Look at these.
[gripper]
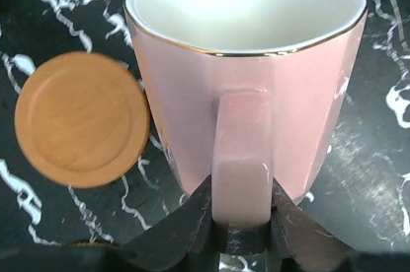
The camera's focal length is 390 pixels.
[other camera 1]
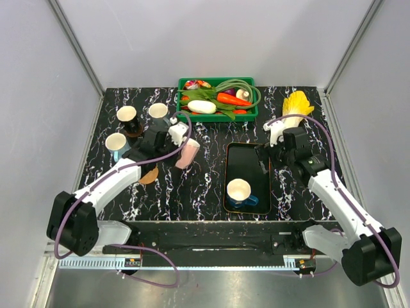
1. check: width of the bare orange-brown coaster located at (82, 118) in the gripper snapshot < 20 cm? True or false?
true
